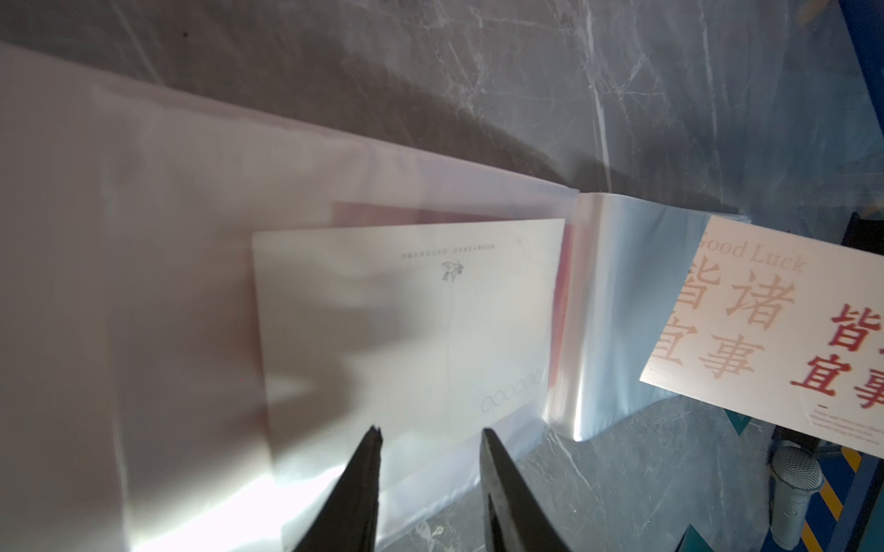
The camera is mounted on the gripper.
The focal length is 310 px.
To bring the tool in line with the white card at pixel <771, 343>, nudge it right.
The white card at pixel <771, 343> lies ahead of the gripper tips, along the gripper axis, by 5.9 cm.
